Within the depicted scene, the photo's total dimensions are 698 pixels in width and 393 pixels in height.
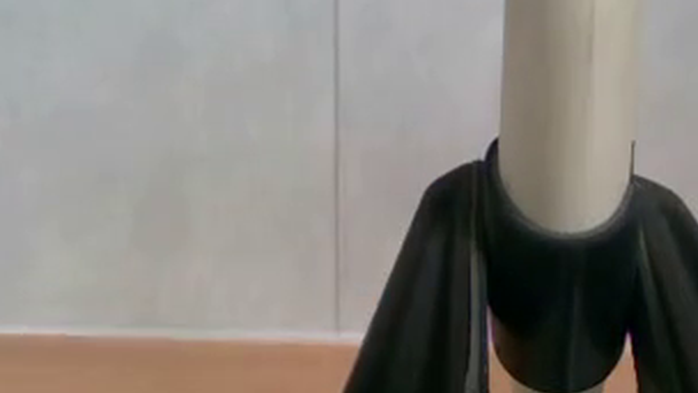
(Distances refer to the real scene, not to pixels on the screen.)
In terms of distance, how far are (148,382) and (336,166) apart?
236 millimetres

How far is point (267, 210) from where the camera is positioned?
2.234 ft

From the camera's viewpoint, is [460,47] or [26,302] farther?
[26,302]

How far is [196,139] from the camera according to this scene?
65.3 centimetres

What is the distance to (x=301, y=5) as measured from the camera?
0.594 metres

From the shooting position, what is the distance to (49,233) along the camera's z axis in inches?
27.89

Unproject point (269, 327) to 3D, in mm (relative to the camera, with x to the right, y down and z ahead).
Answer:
(-73, 126, 732)

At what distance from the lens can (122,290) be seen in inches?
28.83

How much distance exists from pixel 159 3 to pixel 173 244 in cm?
21.5

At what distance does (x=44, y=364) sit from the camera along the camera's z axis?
664 mm

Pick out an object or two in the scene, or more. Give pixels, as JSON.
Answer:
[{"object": "pale-handled utensil", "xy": [572, 17]}]

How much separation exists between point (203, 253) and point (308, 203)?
0.111 m

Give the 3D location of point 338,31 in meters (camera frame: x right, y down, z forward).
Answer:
(-0.006, -0.129, 0.601)

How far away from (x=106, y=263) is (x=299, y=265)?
0.171 meters

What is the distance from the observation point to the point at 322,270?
0.707m

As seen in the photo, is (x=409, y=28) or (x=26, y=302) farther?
(x=26, y=302)

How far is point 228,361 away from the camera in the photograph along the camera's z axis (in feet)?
2.189
